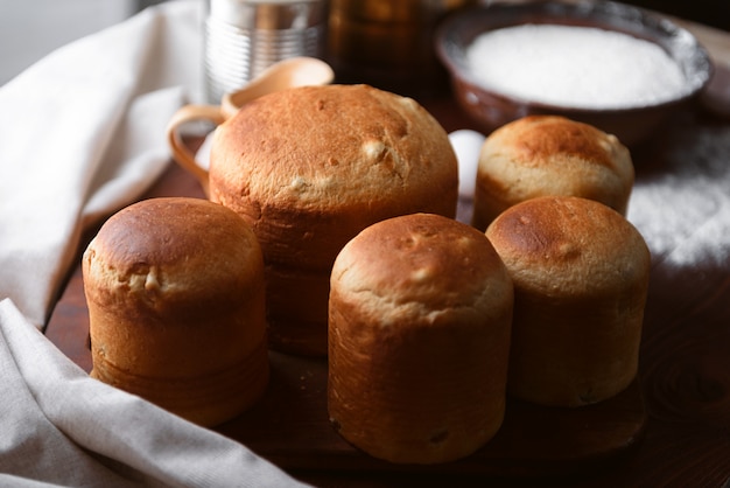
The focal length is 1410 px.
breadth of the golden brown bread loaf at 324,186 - 0.133m.
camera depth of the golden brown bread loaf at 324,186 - 0.657m.
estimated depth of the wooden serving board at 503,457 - 0.638m.
